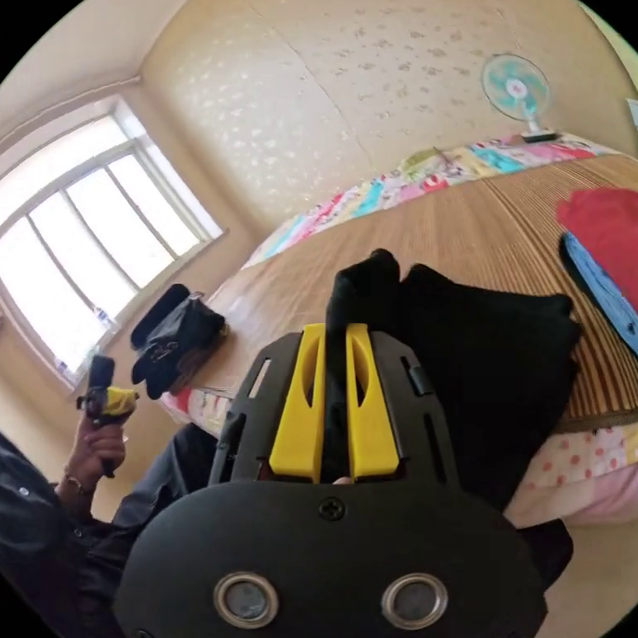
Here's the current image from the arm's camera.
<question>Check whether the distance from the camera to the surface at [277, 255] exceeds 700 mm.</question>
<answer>Yes</answer>
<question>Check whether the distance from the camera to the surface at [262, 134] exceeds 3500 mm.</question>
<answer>No</answer>
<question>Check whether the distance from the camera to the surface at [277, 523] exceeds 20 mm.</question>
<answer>Yes</answer>
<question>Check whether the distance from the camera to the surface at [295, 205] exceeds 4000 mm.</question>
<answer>No</answer>
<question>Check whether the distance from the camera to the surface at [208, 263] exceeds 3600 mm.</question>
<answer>No</answer>
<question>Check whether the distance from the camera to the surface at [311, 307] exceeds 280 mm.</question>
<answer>Yes</answer>
